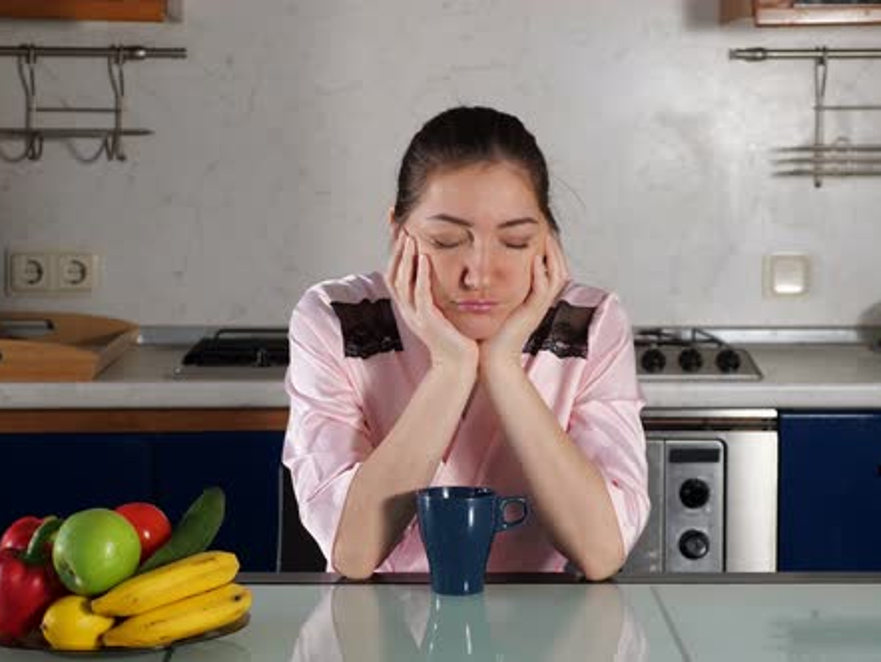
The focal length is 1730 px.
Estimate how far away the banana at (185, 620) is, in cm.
154.7
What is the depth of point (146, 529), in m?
1.623
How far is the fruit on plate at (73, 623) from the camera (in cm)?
152.7
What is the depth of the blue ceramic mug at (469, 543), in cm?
173.4
